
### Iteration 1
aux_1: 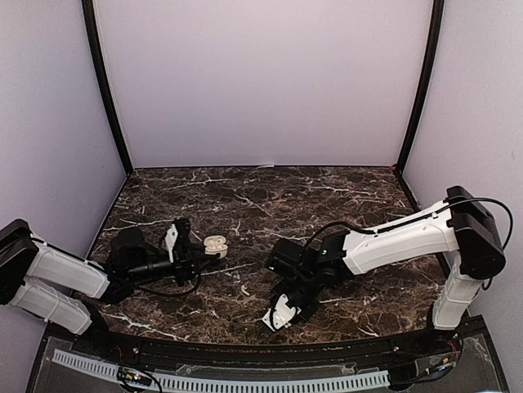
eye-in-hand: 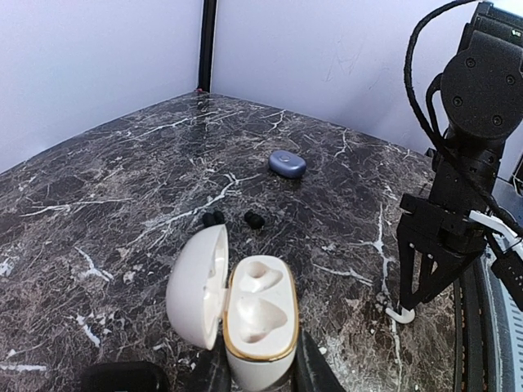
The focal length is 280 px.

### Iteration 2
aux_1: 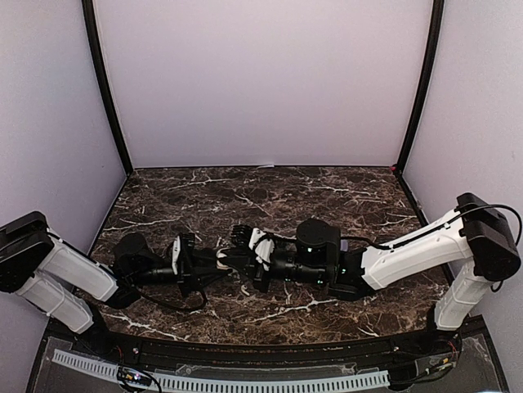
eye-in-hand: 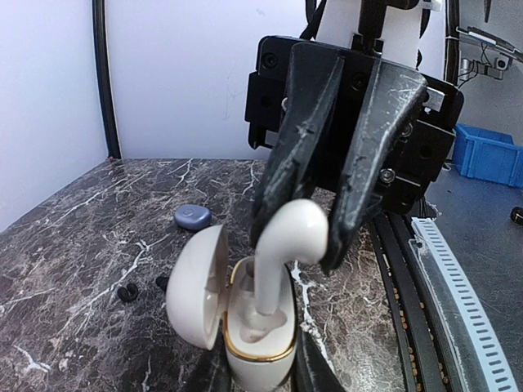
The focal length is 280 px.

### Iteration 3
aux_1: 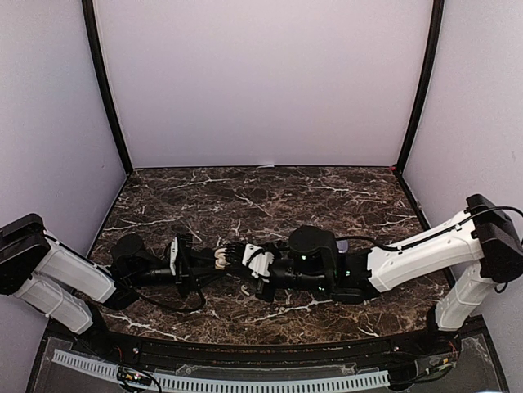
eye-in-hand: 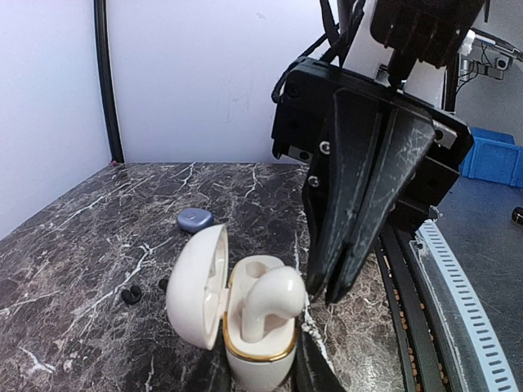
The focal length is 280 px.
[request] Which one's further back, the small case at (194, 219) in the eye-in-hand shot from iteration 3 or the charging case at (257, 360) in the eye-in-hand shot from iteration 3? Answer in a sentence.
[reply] It's the small case.
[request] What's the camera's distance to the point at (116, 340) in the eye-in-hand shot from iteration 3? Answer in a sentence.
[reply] I'd estimate 0.250m.
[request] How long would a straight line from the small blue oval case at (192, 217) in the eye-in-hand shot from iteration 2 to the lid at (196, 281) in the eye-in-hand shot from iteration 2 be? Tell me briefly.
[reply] Around 0.368m.
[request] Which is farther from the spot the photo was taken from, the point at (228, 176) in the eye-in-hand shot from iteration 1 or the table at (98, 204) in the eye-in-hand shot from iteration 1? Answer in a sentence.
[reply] The point at (228, 176) in the eye-in-hand shot from iteration 1, it's more distant.
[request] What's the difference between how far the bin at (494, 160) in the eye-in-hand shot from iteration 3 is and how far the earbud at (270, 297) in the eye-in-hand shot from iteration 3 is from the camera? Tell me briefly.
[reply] 0.460m behind.
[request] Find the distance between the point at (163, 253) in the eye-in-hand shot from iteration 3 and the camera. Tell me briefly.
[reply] Roughly 0.394m.
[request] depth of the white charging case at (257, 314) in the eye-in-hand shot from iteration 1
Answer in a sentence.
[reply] I'd estimate 0.082m.
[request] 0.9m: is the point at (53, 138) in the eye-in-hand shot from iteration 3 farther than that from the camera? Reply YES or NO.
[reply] NO.
